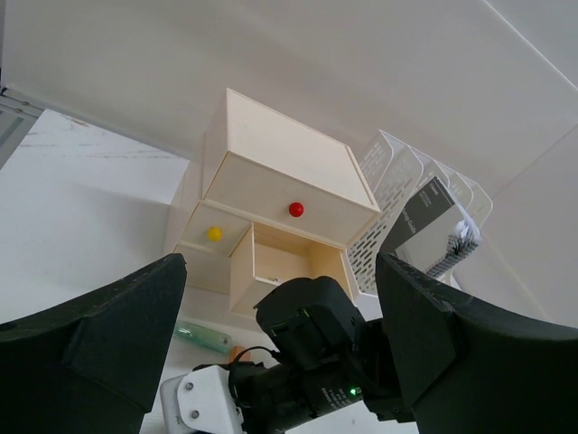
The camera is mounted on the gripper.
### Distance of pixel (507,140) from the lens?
88.1 centimetres

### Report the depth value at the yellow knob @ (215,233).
45.7 centimetres

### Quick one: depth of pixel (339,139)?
80.9 centimetres

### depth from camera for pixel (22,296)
39.8 centimetres

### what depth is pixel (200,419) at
26.1 centimetres

